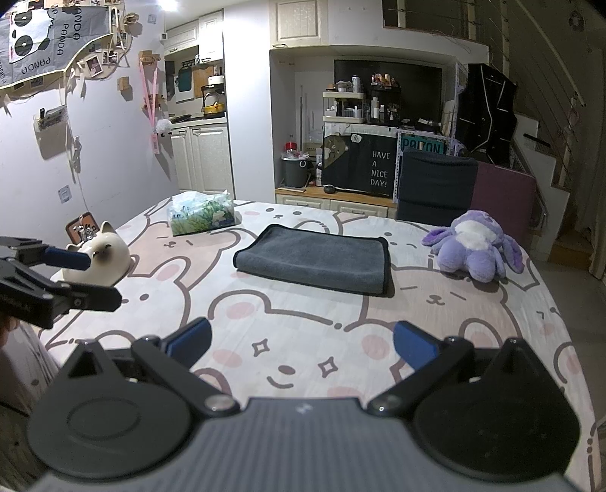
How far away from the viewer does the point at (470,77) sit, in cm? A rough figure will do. 142
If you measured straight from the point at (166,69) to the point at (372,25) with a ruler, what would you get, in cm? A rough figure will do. 238
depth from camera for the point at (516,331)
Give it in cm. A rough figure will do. 38
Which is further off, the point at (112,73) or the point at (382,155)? point at (382,155)
